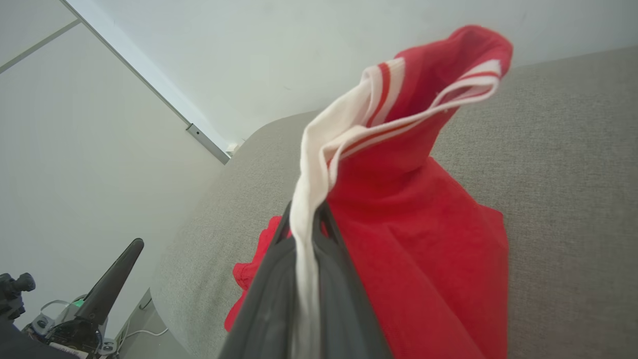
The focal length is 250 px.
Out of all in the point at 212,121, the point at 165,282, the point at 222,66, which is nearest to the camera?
the point at 165,282

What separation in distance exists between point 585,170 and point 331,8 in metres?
0.50

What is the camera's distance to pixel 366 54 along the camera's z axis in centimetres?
54.5

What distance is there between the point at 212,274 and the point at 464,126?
0.36 meters

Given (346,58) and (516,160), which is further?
(346,58)

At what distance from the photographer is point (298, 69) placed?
0.66m

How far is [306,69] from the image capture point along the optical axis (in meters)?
0.65

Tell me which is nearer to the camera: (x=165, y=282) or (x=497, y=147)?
(x=497, y=147)

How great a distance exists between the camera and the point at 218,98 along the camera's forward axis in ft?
3.05

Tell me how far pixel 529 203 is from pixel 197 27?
84.6 cm

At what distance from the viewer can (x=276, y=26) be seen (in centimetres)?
59.0

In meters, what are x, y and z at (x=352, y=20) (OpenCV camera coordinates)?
(0.066, -0.318, 0.500)

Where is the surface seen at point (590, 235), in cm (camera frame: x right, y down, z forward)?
(17.2, 3.6, 15.4)

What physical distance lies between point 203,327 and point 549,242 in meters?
0.34

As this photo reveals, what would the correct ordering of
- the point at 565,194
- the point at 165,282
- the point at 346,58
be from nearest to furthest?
the point at 565,194 < the point at 165,282 < the point at 346,58

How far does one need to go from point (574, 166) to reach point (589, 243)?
0.06 metres

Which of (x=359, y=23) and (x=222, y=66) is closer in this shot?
(x=359, y=23)

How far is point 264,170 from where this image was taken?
1.365 feet

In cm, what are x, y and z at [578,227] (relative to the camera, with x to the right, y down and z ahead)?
(16.9, 3.1, 15.9)

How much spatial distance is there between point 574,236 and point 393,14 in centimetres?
45.3

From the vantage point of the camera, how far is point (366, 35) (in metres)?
0.51

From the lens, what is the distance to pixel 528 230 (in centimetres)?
17.4

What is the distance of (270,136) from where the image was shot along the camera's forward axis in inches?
19.50
